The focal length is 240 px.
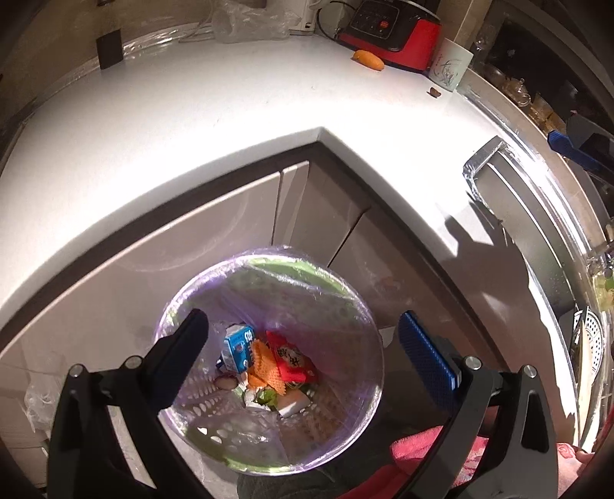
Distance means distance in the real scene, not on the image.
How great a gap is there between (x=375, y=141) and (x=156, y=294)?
0.29 meters

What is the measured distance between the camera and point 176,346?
75 mm

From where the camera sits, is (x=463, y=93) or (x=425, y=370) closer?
(x=425, y=370)

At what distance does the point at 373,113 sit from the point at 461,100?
0.43m

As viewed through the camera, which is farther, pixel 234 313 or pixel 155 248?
pixel 234 313

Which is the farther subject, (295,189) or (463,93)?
(463,93)

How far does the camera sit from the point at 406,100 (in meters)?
0.28

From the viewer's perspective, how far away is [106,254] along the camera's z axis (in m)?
0.15

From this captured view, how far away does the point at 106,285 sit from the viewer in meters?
0.17

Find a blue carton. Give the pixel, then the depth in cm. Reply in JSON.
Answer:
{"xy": [238, 347], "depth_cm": 38.7}

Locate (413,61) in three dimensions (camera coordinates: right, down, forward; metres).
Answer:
(0.263, -0.450, 0.382)

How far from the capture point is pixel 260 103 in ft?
0.64

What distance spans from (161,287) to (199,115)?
0.19 metres

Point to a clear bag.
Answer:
(361,319)

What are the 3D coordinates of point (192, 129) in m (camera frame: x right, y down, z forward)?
(-0.091, -0.099, 0.162)

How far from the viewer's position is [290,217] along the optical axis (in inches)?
12.73

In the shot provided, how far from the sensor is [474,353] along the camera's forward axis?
0.554ft

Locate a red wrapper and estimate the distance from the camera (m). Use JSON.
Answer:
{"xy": [292, 361], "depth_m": 0.393}

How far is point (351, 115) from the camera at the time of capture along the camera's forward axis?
0.21 metres

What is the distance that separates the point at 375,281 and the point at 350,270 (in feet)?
0.13
